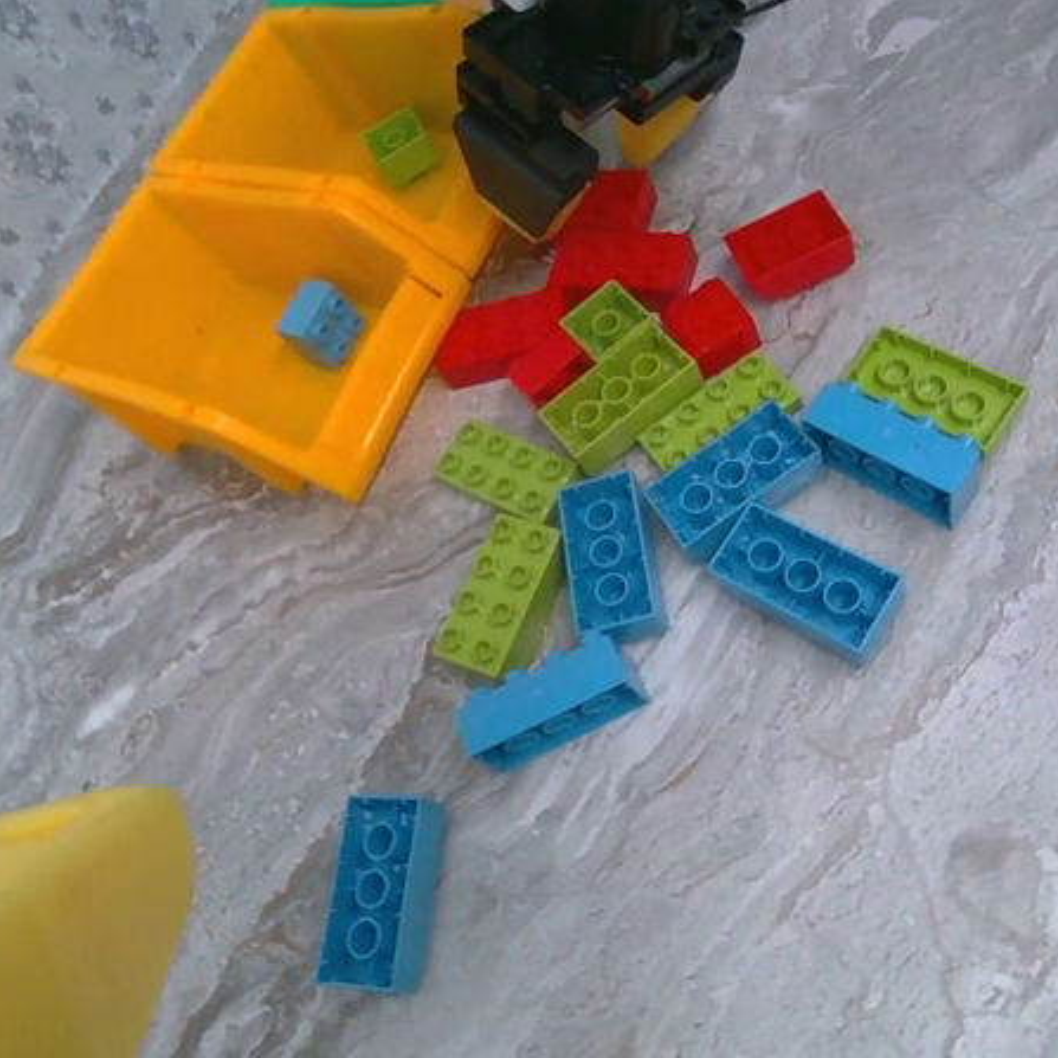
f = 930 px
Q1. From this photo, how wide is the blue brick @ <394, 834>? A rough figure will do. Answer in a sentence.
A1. The blue brick @ <394, 834> measures 4 centimeters across.

